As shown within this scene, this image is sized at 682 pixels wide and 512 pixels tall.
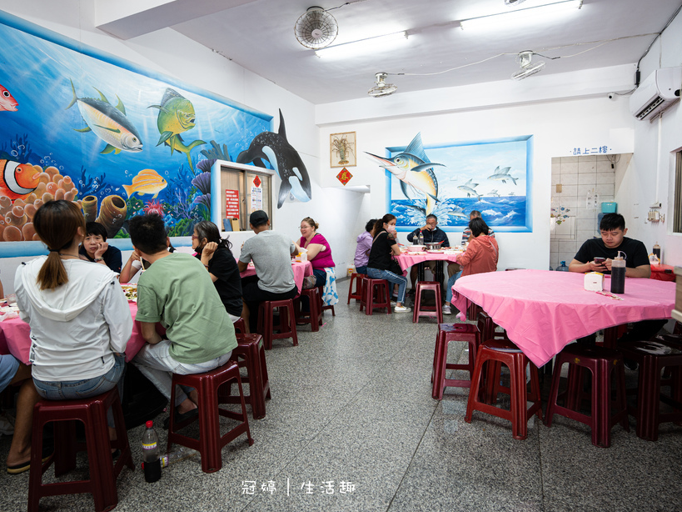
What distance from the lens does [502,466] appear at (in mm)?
2160

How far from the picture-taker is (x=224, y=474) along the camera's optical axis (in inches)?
81.8

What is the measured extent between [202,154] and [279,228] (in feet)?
6.56

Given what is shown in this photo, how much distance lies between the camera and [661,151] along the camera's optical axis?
5.23 metres

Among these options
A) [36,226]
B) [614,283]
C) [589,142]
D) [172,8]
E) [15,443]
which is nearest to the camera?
[36,226]

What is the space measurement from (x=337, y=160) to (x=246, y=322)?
463 cm

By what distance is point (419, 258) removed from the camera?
5.71 metres

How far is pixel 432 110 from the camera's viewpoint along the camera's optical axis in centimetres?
717

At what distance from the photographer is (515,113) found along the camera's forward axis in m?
6.94

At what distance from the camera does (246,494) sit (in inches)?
75.8

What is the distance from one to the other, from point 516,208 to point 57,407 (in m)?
6.94

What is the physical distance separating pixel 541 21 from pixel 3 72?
17.4 feet

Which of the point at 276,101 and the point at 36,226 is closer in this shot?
the point at 36,226

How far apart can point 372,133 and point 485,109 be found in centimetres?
200

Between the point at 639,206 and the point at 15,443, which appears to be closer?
the point at 15,443

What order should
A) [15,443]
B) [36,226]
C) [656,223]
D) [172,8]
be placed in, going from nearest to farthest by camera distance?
[36,226] < [15,443] < [172,8] < [656,223]

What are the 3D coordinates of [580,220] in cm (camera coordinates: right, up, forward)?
(427, 64, 754)

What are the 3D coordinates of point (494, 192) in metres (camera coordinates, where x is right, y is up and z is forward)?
(2.62, 1.10, 7.18)

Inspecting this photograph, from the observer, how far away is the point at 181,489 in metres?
1.96

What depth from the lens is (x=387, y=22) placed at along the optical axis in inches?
185

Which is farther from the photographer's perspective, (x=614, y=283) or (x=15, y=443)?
(x=614, y=283)

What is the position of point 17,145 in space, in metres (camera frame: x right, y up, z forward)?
(-2.60, 0.89, 3.21)

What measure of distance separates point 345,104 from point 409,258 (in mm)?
3673
